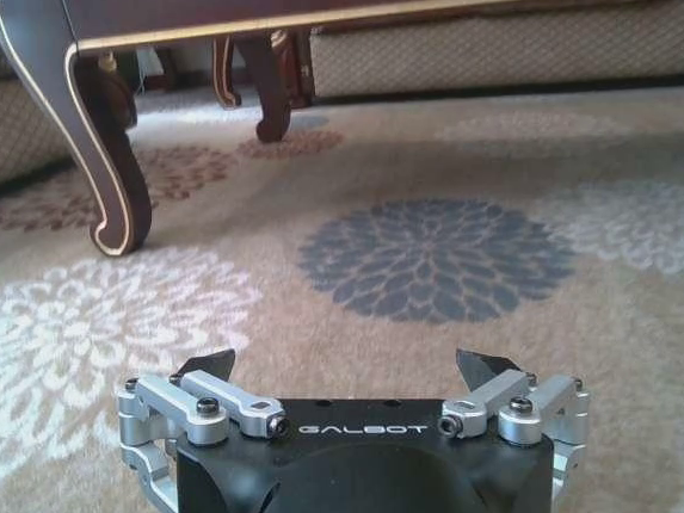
<question>Does pixel (604,174) or pixel (344,363) sit farther from the camera?</question>
<answer>Pixel (604,174).</answer>
<question>Please determine whether pixel (604,316) is closer to the camera than pixel (293,229).</question>
<answer>Yes.</answer>
<question>What's the straight distance from pixel (293,229) over to pixel (359,158)?</question>
<answer>15.8 inches.</answer>
